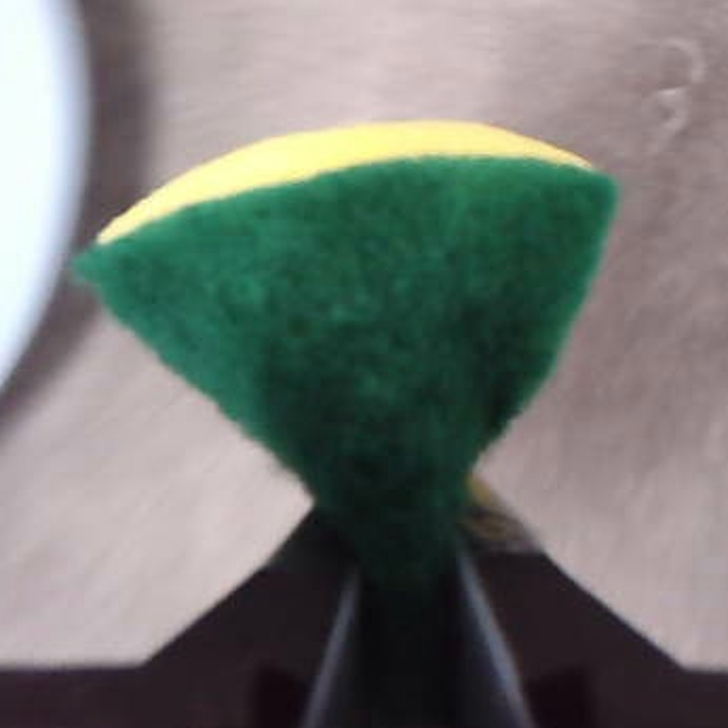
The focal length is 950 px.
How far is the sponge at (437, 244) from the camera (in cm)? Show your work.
Real span ≈ 4.2 cm
Endpoints: (245, 429), (544, 143)
Apparent span = √((544 - 245)² + (429 - 143)²) = 414 px
Distance from the camera = focal length × real span / apparent span = 950 × 4.2 / 414 = 9.6 cm
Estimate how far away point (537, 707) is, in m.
0.068
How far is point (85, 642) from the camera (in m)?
0.224
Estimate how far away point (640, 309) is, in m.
0.226
